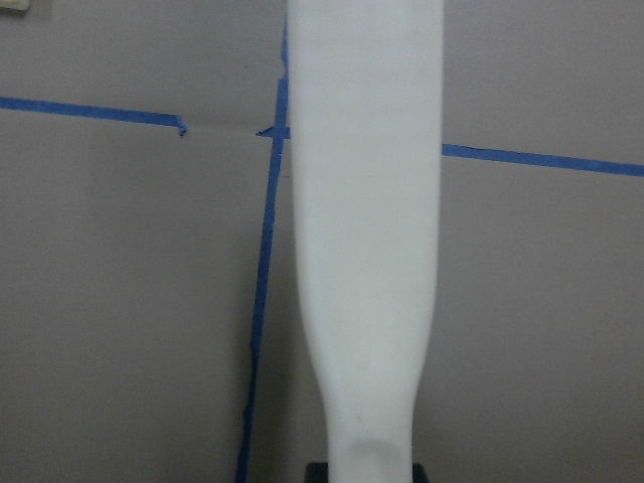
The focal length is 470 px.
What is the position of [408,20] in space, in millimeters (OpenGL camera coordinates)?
(20, 52, -110)

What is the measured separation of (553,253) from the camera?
42.1 cm

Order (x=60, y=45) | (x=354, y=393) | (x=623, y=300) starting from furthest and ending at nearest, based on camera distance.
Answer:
(x=623, y=300) → (x=60, y=45) → (x=354, y=393)

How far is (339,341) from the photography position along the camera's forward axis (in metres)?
0.117

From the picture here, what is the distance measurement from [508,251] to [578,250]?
6.3cm

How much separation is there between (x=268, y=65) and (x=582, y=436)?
44.9cm

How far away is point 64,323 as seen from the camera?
42.6cm

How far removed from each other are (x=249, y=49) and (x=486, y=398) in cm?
38.2

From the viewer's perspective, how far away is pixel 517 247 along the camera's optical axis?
0.421 metres

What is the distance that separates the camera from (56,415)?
0.435 m

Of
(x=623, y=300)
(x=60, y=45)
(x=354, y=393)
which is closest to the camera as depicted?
(x=354, y=393)

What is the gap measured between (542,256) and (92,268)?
40.8 cm

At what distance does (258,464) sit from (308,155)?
40.6 centimetres

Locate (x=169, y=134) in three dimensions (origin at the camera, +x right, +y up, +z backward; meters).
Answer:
(-0.135, 0.093, -0.408)

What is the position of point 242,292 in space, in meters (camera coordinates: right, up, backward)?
(-0.074, -0.048, -0.423)

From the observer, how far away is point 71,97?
0.404 meters

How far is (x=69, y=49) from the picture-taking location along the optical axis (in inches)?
15.71

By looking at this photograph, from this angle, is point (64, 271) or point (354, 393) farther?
point (64, 271)

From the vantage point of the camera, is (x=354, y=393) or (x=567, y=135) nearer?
(x=354, y=393)

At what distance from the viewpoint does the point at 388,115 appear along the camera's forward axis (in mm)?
111

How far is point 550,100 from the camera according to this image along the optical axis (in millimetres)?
406

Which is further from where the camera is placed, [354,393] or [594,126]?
[594,126]

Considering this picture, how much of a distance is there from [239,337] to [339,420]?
321 mm
